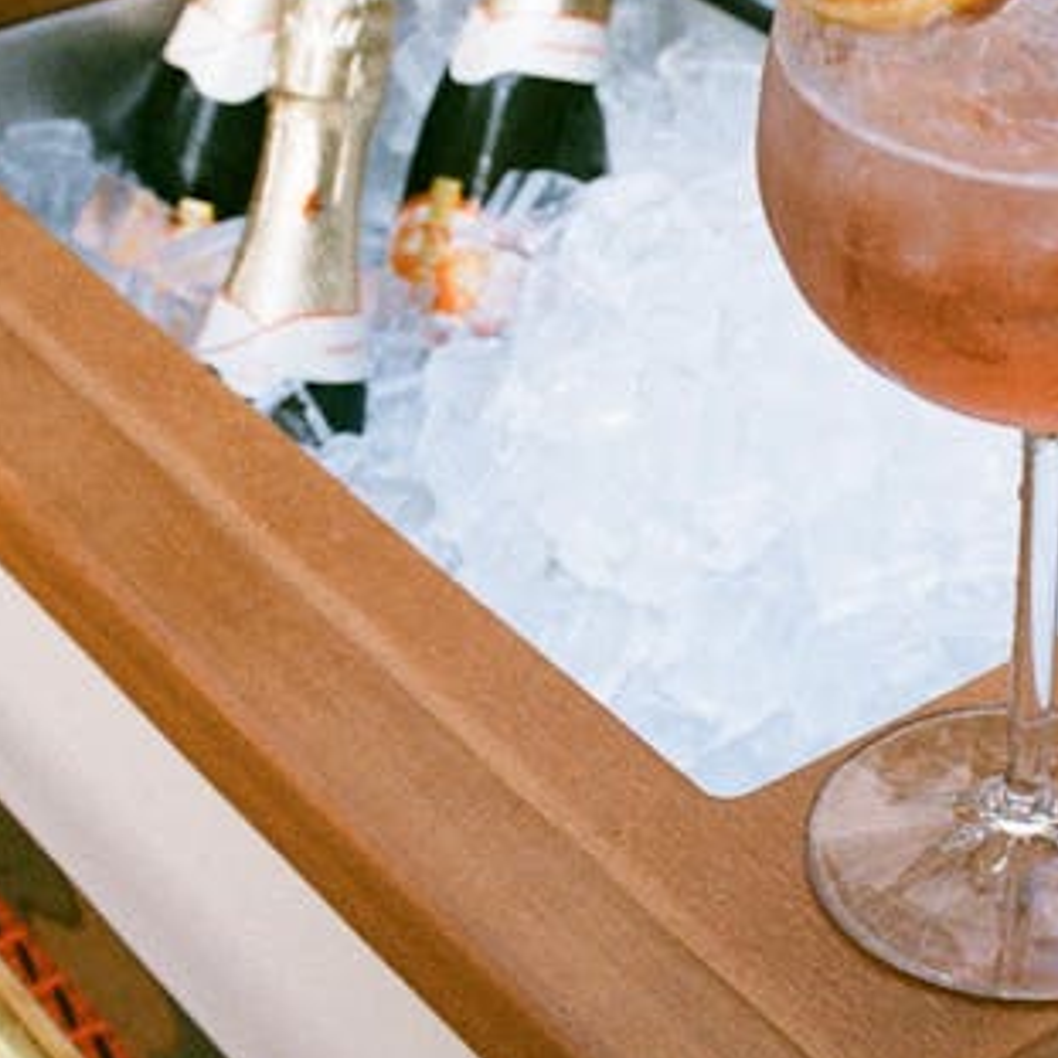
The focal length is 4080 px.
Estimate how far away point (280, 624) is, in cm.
75.9
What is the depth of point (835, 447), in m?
0.909
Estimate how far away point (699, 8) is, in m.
1.131
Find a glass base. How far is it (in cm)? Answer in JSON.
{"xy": [1022, 855], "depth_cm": 71.1}
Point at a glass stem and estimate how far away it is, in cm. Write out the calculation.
Pixel: (1035, 607)
Opposite edges: (1022, 790), (1049, 437)
Span in the image = √((1049 − 1022)² + (790 − 437)²) = 354 px
True span ≈ 6.3 cm
Depth = focal length × true span ÷ span in the image = 4080 × 6.3 ÷ 354 = 72.6 cm
